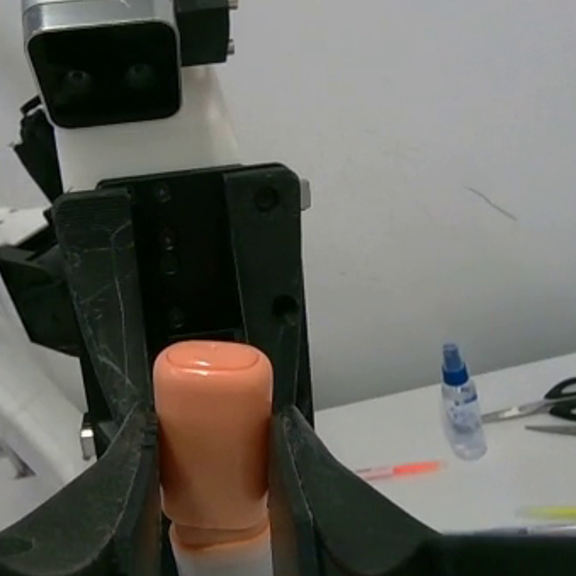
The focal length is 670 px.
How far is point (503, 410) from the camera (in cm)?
70.0
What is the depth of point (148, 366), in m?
0.20
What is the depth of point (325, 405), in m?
0.91
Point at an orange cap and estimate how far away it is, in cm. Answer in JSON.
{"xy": [213, 384], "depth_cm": 12.5}
